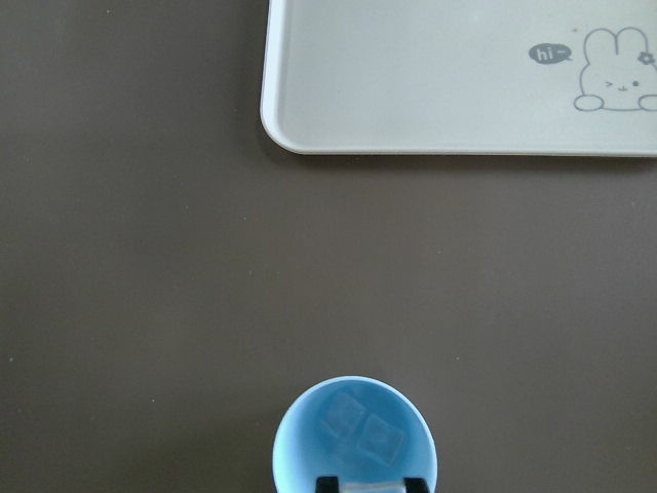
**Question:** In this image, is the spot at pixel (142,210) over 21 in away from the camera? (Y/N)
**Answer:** N

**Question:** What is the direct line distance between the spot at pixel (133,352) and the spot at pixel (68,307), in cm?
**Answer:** approx. 6.1 cm

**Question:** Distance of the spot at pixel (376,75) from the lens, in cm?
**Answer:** approx. 34.4 cm

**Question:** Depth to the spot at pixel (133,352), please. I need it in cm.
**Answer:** approx. 32.8 cm

